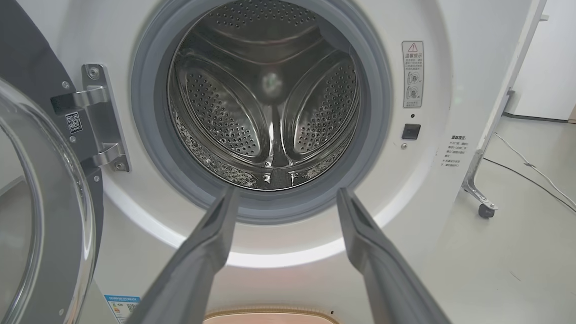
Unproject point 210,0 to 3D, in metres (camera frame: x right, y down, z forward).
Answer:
(-0.081, -0.169, 0.260)

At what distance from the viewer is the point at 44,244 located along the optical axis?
0.206m

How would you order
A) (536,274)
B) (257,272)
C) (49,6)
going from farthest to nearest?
(536,274), (257,272), (49,6)

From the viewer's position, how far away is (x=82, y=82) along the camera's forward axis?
0.940 ft

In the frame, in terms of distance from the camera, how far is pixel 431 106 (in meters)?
0.289

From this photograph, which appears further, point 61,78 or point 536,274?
point 536,274

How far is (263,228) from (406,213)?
8.31 inches

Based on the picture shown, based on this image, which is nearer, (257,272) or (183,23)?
(183,23)

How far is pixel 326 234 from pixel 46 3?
42.7cm

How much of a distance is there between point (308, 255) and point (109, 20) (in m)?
0.392

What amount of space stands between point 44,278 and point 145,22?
0.882 feet

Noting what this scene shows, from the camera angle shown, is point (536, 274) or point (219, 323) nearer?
point (219, 323)

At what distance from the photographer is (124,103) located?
0.988 ft

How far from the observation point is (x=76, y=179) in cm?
18.4

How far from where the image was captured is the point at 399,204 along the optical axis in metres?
0.338

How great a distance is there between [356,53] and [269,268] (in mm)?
336

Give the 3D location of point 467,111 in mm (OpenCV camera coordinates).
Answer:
(210, -59, 281)

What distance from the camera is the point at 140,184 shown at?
33.6 cm

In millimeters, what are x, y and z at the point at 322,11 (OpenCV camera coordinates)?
(37, -162, 267)

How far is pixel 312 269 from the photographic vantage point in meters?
0.399

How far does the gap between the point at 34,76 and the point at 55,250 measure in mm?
155

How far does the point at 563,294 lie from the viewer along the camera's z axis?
0.625m

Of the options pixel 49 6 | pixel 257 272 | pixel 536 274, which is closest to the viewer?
pixel 49 6
